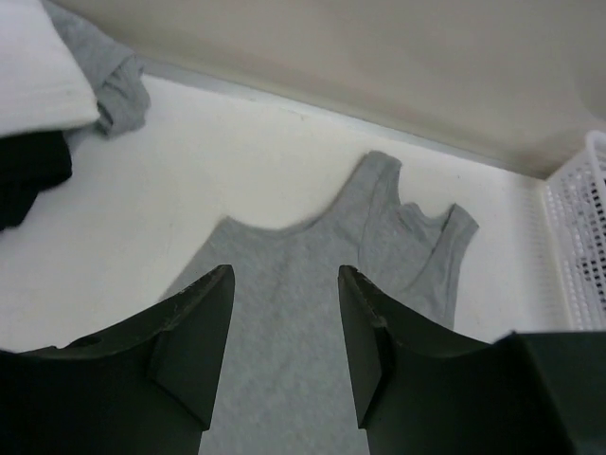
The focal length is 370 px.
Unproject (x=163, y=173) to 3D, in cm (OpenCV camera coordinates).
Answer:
(-13.7, -6.1, 38.0)

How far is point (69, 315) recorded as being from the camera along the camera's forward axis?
312 mm

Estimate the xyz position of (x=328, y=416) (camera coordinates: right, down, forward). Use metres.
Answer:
(0.032, 0.182, 0.363)

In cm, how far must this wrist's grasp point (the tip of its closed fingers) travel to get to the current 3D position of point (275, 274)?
24.3

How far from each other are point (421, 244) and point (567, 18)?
270 millimetres

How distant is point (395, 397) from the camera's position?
69 mm

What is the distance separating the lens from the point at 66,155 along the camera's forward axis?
0.33 metres

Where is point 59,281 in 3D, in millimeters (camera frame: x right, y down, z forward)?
(-205, 42, 317)

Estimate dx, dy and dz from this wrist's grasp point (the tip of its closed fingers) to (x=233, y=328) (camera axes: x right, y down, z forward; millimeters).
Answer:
(-56, 76, 208)

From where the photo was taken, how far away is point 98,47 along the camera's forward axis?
0.36m

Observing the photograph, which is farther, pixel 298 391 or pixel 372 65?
pixel 372 65

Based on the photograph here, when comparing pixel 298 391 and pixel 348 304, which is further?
pixel 298 391

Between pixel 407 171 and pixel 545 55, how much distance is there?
0.19 metres

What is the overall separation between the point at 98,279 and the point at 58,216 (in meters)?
0.07

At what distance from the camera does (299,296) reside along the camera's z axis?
39.3cm

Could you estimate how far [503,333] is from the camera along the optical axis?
18.94 inches

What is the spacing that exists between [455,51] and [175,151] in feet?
1.05

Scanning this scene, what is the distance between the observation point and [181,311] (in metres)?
0.10

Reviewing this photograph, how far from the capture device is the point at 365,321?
9.7cm

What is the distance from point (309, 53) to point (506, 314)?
41.7 centimetres

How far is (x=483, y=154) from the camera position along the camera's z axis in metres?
0.58

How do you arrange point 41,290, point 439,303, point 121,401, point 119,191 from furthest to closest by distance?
point 439,303
point 119,191
point 41,290
point 121,401

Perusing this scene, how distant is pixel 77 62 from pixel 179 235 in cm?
19.3

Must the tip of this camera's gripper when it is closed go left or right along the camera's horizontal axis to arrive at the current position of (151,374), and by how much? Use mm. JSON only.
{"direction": "left", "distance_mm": 23}

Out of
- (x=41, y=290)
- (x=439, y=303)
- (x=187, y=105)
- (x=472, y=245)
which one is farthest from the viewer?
(x=472, y=245)

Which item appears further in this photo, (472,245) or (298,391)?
(472,245)

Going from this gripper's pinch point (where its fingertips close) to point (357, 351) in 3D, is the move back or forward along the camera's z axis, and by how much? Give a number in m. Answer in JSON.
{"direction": "back", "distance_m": 0.040}
